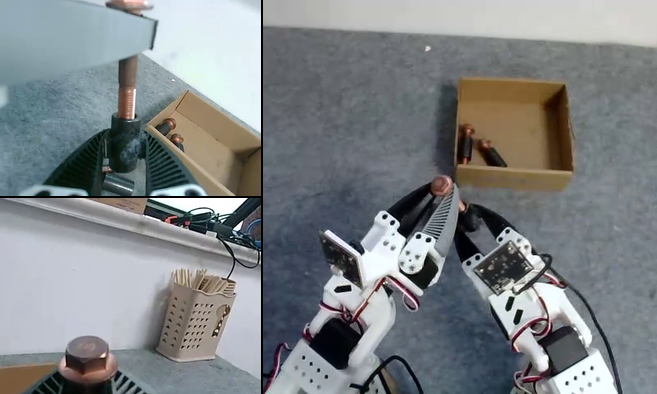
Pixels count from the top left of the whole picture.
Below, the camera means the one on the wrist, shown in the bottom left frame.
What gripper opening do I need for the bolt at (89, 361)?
1.5cm.

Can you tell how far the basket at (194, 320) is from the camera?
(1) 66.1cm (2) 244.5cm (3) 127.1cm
1

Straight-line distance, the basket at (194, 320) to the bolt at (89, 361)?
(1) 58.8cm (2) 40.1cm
1

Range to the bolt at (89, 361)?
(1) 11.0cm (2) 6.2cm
1

